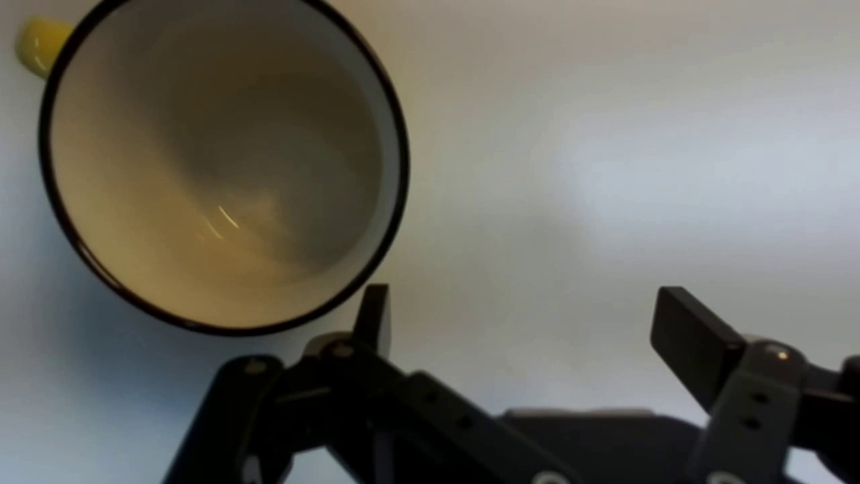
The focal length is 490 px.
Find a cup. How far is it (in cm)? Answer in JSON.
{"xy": [225, 146], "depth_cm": 20.7}
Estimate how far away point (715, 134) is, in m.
0.223
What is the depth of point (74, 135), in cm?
13.7
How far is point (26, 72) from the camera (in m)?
0.209
